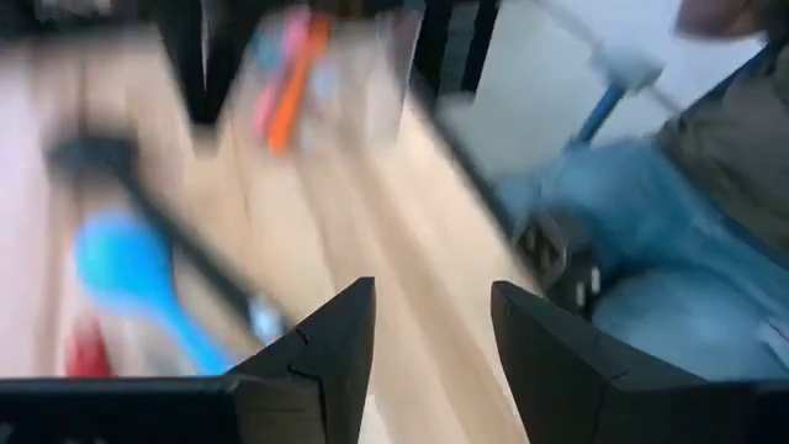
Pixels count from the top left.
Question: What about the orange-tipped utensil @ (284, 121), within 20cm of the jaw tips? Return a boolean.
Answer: False

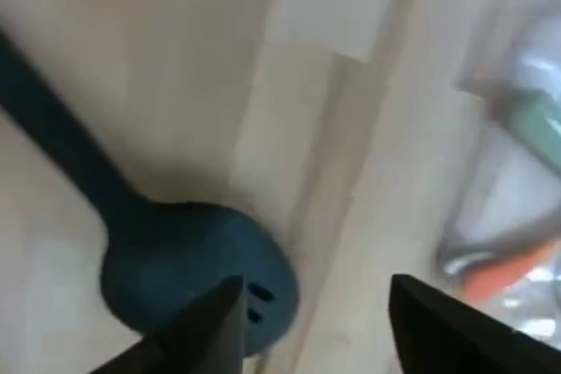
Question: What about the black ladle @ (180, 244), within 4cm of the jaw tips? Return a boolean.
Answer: False

